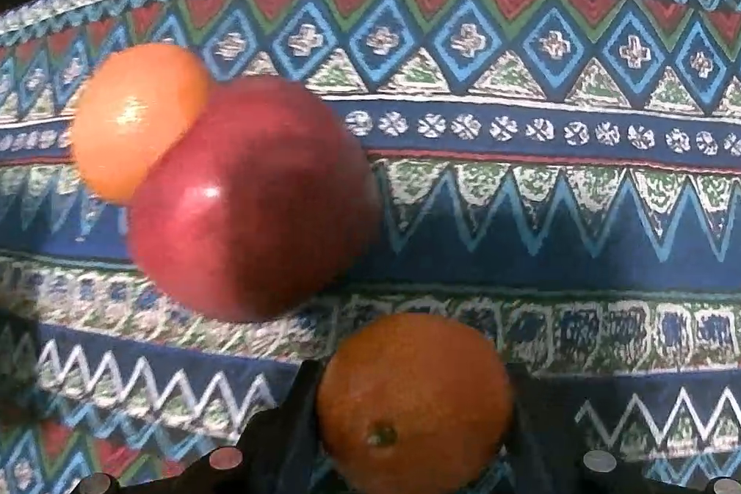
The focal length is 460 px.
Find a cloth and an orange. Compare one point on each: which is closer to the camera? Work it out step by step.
Cloth: pixel (617, 155), depth ≈ 15.8 cm
Orange: pixel (413, 394), depth ≈ 8.6 cm
Depths: 8.6 < 15.8
Closer: orange
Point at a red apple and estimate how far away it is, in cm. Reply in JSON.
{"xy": [262, 202], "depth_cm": 9.8}
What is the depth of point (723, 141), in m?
0.15
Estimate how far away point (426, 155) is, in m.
0.17
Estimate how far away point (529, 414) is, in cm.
8.7
